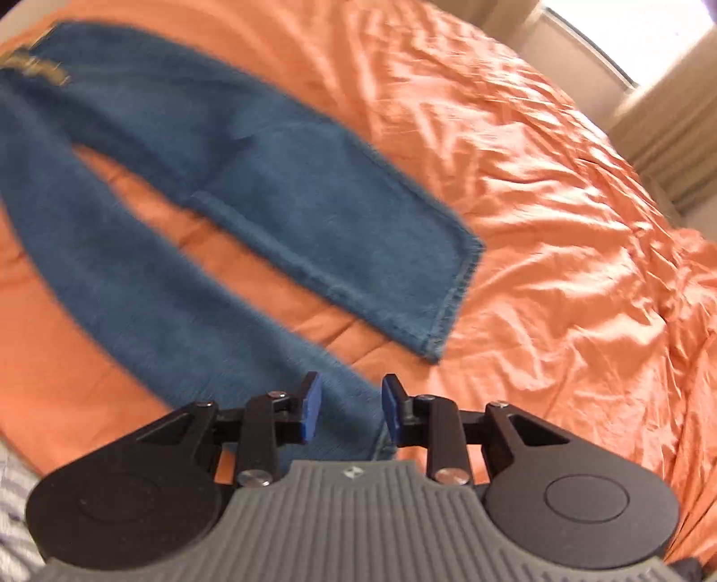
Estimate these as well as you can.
Which has the larger distance to the camera, the surface at (416, 164) or the surface at (557, 84)?

the surface at (557, 84)

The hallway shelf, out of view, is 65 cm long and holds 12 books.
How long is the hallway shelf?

65 cm

How far back from the lens is the surface at (307, 218)? Measure in cm.

30.0 cm

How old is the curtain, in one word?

Unknown

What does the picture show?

A pair of blue jeans lies spread out on wrinkled orange fabric, with a black and grey gripper in the foreground.

Say which is more distant from the camera: the surface at (455, 549) or the bedspread at (560, 223).

the bedspread at (560, 223)

The surface at (557, 84) from the bedspread at (560, 223), distance? Measure in cm.

128.0 cm

